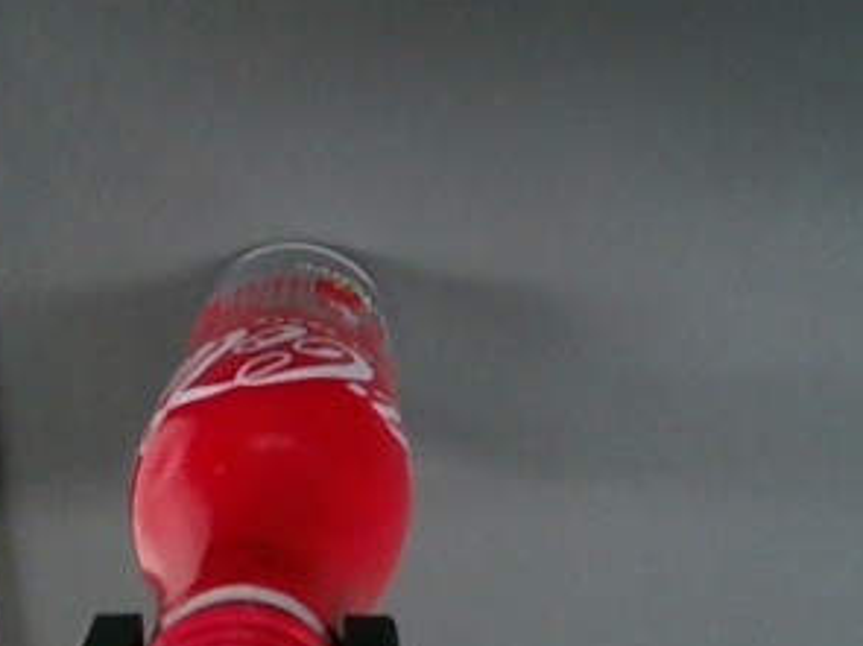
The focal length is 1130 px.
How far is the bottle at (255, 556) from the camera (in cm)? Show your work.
Physical size ≈ 4.3 cm
Edge pixels: (135, 555), (398, 558)
Apparent size = sqrt((398 - 135)^2 + (558 - 555)^2) = 263 px
Distance from the camera = focal length * physical size / apparent size = 1130 * 4.3 / 263 = 18.5 cm
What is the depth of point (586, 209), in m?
0.30
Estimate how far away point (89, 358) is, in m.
0.31
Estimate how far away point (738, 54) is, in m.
0.29
